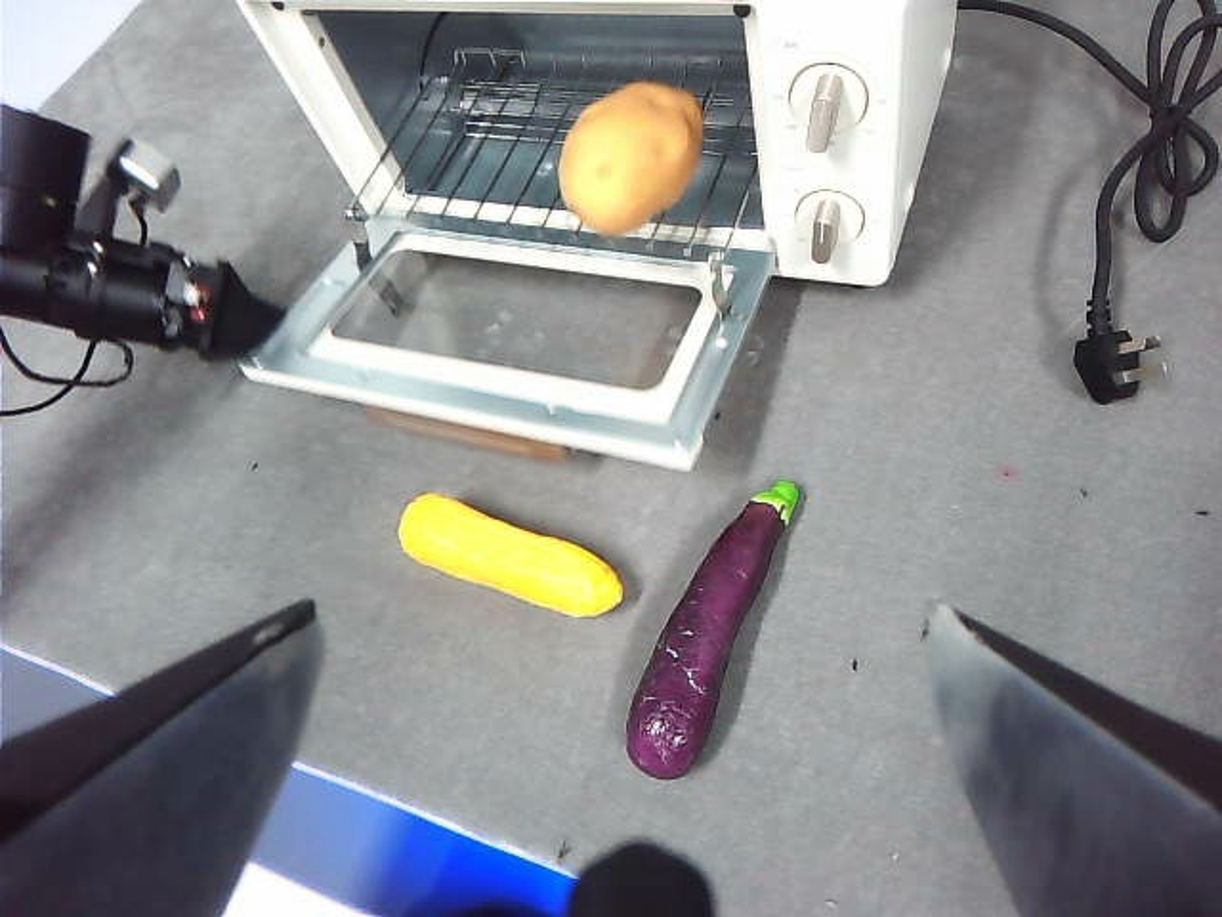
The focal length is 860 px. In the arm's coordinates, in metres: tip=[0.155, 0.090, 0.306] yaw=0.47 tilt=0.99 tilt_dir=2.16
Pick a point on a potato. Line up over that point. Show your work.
Potato: pixel (632, 157)
Where the gripper would land: (731, 901)
Gap right in the image ≈ -0.023 m
Gap up in the image ≈ 0.322 m
Image right, in the arm's axes = (cos(yaw), sin(yaw)) = (cos(0.47), sin(0.47)) = (0.892, 0.453)
Image up, in the arm's axes = (-sin(yaw), cos(yaw)) = (-0.453, 0.892)
Move = gap right · image right + gap up · image up = -0.023 · (0.892, 0.453) + 0.322 · (-0.453, 0.892) = (-0.166, 0.277) m
Goal = tip + move = (0.155, 0.090) + (-0.166, 0.277) = (-0.011, 0.367) m
Distance to move = √((-0.166)² + 0.277²) = 0.323 m
Lined up to begin with (within 0.02 m)? 0.323 ≥ 0.02, so no
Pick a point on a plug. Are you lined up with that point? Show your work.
Plug: pixel (1119, 358)
Where the gripper would land: (731, 901)
Gap right in the image ≈ 0.214 m
Gap up in the image ≈ 0.239 m
Image right, in the arm's axes = (cos(yaw), sin(yaw)) = (cos(0.47), sin(0.47)) = (0.892, 0.453)
Image up, in the arm's axes = (-sin(yaw), cos(yaw)) = (-0.453, 0.892)
Move = gap right · image right + gap up · image up = 0.214 · (0.892, 0.453) + 0.239 · (-0.453, 0.892) = (0.083, 0.310) m
Goal = tip + move = (0.155, 0.090) + (0.083, 0.310) = (0.238, 0.400) m
Distance to move = √(0.083² + 0.310²) = 0.321 m
Lined up (within 0.02 m)? 0.321 ≥ 0.02, so no
